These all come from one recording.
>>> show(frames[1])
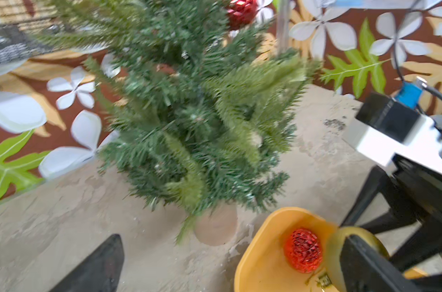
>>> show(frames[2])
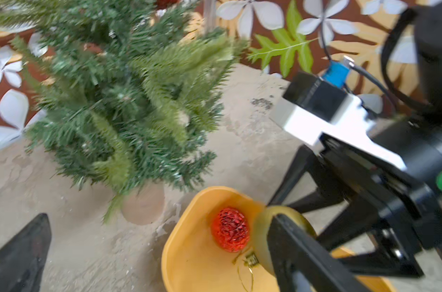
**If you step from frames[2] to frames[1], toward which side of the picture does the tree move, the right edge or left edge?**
right edge

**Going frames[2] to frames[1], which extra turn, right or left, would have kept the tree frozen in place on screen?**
right

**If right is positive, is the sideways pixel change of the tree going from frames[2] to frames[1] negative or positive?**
positive

